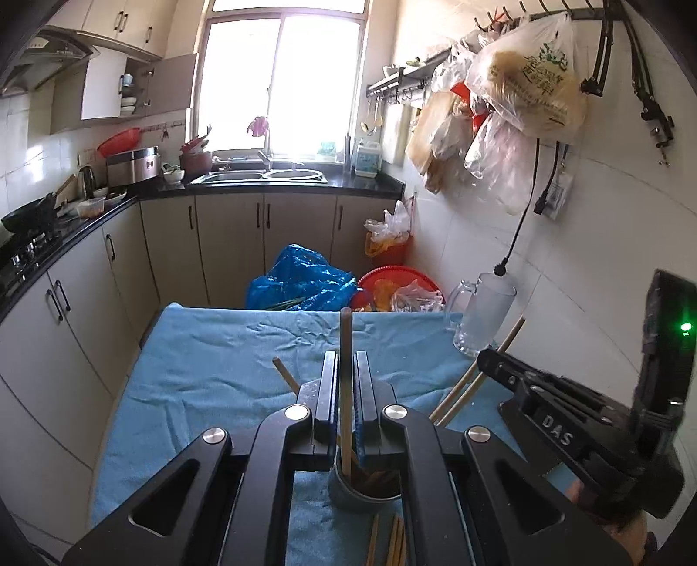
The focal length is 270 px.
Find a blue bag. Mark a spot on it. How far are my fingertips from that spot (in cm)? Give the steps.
Where the fingertips would meet: pixel (346, 360), depth ≈ 13.1 cm
Blue bag: pixel (300, 278), depth ≈ 84.3 cm
Ahead = object depth - fingertip depth = 84.3 - 13.1 = 71.2 cm
Right of the fingertips ≈ -14.5 cm
Down from the fingertips ≈ -7.1 cm
Total distance = √(ahead² + right² + down²) = √(71.2² + (-14.5)² + (-7.1)²) = 73.0 cm
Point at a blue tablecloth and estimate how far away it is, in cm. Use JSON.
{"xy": [218, 357], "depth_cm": 39.7}
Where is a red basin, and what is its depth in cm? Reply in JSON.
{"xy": [398, 279], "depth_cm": 95.8}
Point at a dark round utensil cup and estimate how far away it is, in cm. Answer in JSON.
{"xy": [363, 496], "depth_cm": 17.7}
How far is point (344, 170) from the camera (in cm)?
164.2
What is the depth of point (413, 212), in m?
1.210
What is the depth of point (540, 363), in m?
0.503
